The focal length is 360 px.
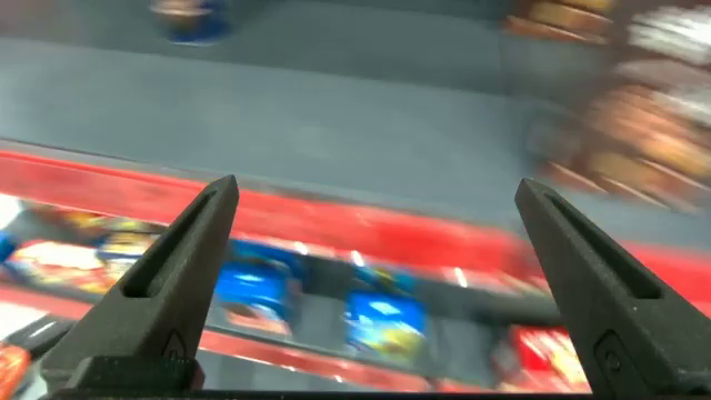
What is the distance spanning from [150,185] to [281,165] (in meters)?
0.100

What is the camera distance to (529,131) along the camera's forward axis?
0.291 meters

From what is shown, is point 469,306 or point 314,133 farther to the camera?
point 469,306

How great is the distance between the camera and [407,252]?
0.848ft

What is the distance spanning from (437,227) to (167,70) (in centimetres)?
28.0

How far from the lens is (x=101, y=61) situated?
341 millimetres

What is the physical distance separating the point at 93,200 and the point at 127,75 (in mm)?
120

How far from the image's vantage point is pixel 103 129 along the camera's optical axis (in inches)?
11.16

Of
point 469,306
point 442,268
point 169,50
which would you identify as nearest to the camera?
point 442,268

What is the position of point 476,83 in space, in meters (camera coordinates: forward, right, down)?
(0.325, 0.109, -0.104)

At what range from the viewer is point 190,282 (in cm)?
8.6

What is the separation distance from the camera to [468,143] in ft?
0.927

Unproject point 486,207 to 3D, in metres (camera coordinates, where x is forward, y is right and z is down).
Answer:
(0.251, 0.091, 0.005)

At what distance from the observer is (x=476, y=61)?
0.345 metres

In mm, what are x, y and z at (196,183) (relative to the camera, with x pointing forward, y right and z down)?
(261, -113, -12)

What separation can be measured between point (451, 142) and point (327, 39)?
179 mm

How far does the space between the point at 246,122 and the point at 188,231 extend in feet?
0.706

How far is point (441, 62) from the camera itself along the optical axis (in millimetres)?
345

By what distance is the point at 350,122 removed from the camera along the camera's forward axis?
0.297 m

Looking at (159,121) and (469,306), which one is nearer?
(159,121)

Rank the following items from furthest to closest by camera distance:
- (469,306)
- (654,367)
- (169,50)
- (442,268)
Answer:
(469,306)
(169,50)
(442,268)
(654,367)

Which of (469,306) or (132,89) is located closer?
(132,89)

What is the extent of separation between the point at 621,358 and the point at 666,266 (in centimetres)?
20.5
